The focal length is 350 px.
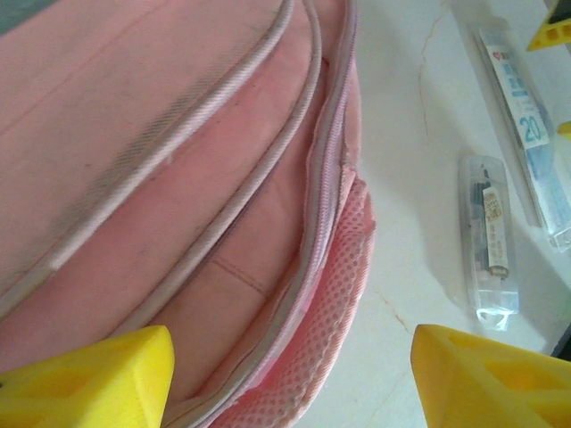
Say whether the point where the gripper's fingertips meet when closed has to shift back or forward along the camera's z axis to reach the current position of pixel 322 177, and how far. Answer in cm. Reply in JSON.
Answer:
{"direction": "forward", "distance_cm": 4.8}

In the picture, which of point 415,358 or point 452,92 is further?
point 452,92

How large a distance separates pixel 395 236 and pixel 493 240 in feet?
0.303

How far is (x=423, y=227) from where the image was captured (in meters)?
0.265

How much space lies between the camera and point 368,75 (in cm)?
27.2

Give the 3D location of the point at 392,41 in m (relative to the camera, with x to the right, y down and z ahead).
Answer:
(0.089, -0.144, 0.293)

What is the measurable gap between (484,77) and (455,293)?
22.1 centimetres

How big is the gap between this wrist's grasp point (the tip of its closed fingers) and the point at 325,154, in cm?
7.9

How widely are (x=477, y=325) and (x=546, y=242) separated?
0.130 meters

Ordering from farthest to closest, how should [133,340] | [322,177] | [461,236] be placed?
[461,236], [322,177], [133,340]

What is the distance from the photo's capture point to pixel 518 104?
1.136 feet

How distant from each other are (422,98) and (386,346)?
202mm

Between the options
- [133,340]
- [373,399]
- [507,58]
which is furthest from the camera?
[507,58]

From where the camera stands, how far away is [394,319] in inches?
9.31

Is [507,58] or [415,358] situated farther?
[507,58]

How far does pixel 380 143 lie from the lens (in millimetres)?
263

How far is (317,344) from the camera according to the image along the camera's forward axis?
13.1cm

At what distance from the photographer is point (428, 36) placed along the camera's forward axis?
0.317 meters

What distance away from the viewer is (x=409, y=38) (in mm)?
304

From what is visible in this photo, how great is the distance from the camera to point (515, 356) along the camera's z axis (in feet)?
0.235

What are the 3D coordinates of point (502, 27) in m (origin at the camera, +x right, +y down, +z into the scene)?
(0.236, -0.202, 0.379)

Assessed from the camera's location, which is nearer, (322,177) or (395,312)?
(322,177)

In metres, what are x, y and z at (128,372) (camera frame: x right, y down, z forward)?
(-0.032, 0.033, 0.072)

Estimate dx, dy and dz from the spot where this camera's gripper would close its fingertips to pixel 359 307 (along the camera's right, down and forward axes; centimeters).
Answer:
(4.5, 2.7, 13.2)

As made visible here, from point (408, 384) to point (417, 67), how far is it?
252 millimetres

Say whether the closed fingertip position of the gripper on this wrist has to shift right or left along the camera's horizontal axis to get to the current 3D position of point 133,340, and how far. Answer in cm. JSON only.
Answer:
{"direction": "left", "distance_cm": 3.8}
